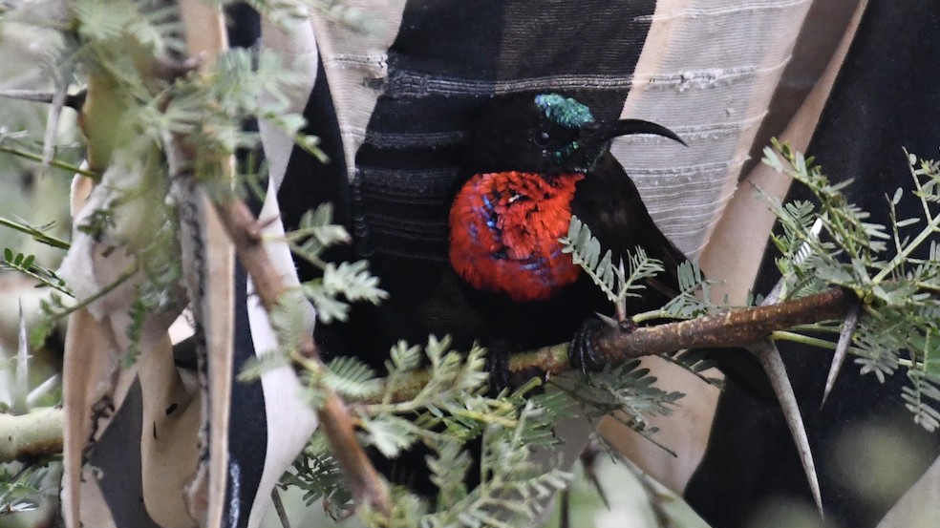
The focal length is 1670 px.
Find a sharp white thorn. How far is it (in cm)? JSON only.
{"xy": [790, 411], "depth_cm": 36.4}
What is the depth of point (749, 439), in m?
0.49
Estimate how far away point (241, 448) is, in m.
0.34
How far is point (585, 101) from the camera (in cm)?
46.3
